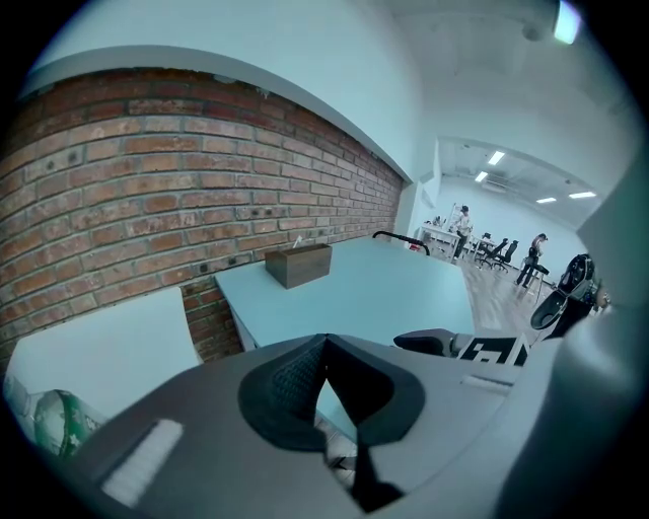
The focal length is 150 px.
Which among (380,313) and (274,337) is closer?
(274,337)

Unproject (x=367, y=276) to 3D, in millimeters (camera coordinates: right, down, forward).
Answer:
(181, 72, 610)

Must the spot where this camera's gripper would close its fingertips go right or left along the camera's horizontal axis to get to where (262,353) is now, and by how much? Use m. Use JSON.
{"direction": "left", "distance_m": 0.043}

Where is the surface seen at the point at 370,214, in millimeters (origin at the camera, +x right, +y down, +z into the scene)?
(411, -388, 1272)

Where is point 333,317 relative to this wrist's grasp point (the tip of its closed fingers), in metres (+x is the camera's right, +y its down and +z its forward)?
(0.017, 0.098, 0.266)

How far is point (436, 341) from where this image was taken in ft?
0.579

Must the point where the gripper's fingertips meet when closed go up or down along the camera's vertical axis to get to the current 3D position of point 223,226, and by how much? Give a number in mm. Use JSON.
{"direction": "up", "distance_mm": 165}

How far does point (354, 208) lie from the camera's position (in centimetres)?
105.0

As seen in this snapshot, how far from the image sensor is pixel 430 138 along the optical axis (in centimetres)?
134.3

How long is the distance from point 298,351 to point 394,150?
1387mm

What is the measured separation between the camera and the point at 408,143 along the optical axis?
1.157 m

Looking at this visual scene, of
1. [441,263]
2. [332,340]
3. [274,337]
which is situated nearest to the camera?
[332,340]

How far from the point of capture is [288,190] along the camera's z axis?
2.018ft

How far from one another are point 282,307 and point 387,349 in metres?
0.351

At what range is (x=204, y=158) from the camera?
13.51 inches

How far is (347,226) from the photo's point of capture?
1.054 metres

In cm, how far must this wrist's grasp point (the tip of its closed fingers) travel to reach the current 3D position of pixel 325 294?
35.9

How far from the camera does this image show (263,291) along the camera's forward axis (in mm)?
440

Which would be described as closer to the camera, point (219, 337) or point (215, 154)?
point (215, 154)

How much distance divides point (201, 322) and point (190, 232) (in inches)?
14.00

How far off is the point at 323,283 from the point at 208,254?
416mm

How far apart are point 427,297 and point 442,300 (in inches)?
2.59

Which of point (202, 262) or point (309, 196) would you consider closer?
point (202, 262)

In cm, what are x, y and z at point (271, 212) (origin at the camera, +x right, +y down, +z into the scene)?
(-21.3, -19.0, 59.2)

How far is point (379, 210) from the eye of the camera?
1.397m

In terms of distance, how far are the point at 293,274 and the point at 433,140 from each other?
2235mm

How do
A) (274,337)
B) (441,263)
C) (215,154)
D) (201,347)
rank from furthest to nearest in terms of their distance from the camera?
(441,263)
(201,347)
(215,154)
(274,337)
